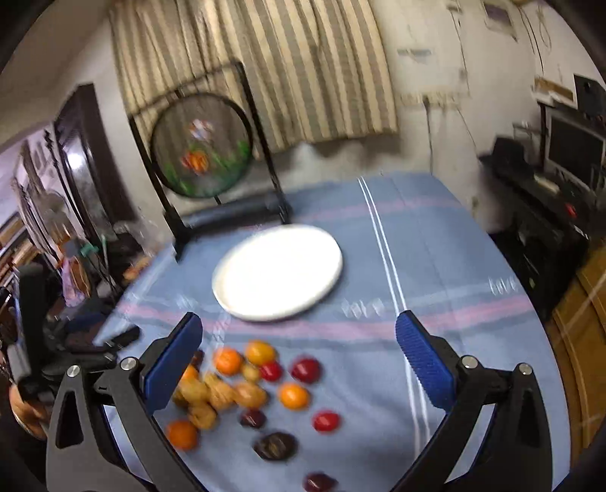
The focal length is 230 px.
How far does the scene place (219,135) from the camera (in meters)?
0.488

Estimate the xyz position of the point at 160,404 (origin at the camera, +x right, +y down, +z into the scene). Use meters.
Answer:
(-0.053, 0.059, 0.061)

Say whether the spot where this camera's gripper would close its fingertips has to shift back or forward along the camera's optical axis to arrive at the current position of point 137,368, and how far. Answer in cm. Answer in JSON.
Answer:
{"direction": "back", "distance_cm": 6.9}

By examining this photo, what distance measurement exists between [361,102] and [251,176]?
0.700m

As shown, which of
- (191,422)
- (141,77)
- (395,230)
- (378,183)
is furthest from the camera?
(141,77)

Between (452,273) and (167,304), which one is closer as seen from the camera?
(452,273)

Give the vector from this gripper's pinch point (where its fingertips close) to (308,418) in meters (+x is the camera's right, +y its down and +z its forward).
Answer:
(0.009, 0.171, 0.098)

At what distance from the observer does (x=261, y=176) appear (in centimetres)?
121.8

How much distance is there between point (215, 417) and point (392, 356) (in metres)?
0.252

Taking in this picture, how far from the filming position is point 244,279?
1.530ft

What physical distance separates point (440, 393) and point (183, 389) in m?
0.303

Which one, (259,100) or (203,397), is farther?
(259,100)

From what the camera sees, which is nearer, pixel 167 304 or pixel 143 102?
pixel 167 304

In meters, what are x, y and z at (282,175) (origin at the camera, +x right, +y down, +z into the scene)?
(-0.097, -0.388, 1.218)

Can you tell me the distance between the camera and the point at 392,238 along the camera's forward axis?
44.1cm

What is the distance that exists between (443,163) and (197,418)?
54.13 inches

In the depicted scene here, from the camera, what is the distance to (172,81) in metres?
0.865

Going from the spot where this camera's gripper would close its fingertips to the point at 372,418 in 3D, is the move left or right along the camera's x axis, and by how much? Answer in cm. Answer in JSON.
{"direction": "right", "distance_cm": 8.2}

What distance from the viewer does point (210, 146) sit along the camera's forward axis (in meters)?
0.503

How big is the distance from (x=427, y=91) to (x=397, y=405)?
1.234 meters

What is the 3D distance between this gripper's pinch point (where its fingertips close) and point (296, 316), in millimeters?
246

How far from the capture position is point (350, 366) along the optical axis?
0.271 metres

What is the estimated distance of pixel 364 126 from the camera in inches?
34.28

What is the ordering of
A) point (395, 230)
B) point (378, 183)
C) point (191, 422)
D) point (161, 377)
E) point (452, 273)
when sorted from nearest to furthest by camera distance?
point (161, 377), point (191, 422), point (452, 273), point (395, 230), point (378, 183)

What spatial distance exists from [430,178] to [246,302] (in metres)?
0.631

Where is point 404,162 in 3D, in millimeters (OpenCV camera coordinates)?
(543, -438, 1068)

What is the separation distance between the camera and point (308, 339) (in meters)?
0.323
